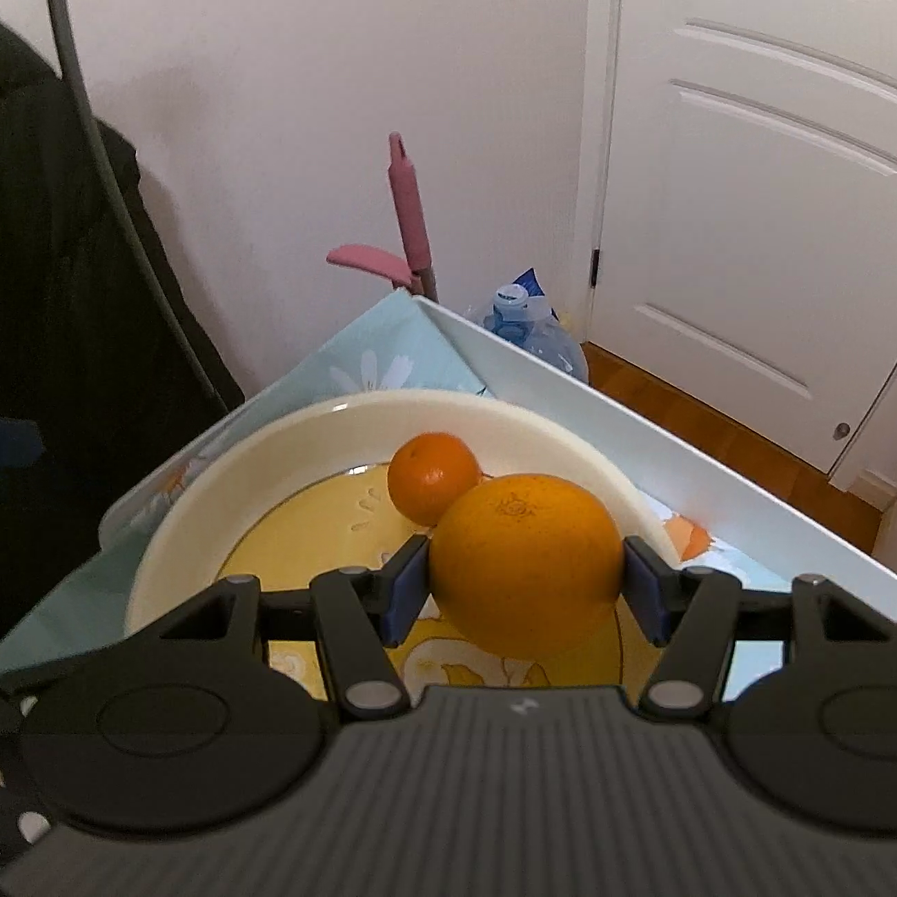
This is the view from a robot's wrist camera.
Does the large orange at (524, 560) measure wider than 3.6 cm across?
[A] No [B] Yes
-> B
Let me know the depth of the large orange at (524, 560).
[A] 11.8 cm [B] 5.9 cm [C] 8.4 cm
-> A
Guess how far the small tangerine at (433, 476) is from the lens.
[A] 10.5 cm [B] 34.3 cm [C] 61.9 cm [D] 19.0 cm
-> D
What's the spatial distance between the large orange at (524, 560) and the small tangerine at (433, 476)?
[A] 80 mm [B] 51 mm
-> A
